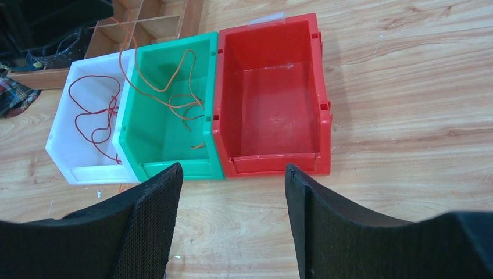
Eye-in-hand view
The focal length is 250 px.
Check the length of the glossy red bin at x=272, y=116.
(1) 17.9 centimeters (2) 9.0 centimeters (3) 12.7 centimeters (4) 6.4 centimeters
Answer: (1) 17.9 centimeters
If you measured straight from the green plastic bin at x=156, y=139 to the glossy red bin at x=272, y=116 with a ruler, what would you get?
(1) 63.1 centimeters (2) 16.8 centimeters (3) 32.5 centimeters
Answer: (2) 16.8 centimeters
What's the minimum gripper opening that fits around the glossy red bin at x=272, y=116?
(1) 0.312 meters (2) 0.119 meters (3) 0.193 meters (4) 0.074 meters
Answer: (2) 0.119 meters
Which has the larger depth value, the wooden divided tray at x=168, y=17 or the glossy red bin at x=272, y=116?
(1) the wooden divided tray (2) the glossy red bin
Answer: (1) the wooden divided tray
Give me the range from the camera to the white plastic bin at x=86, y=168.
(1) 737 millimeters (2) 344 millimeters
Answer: (2) 344 millimeters
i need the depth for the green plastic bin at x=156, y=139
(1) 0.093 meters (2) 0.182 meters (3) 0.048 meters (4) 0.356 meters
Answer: (4) 0.356 meters
